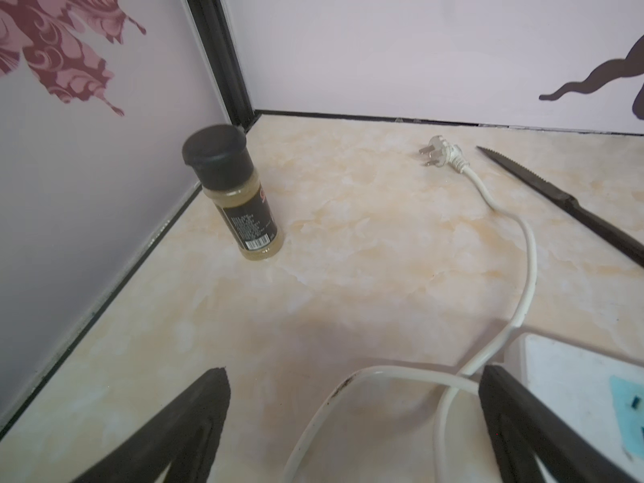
What's the length of the vector from the surface at (287, 70) to the surface at (114, 362)?
a) 21.4 cm b) 39.1 cm
b)
I need to know: is the surface at (287, 70) over 20 cm from the camera?
a) No b) Yes
b)
For the surface at (213, 377) and the surface at (623, 288), whose distance to the camera is larger?
a) the surface at (623, 288) b) the surface at (213, 377)
a)
The surface at (114, 362) or the surface at (413, 191): which one is nearer the camera?
a) the surface at (114, 362) b) the surface at (413, 191)
a)
How far into the scene is the surface at (176, 181), counting from the camera?
a) 38.3 cm b) 80.4 cm
a)
What is the depth value of the surface at (119, 417)?
a) 1.9 cm b) 4.0 cm c) 8.7 cm d) 18.8 cm
d)
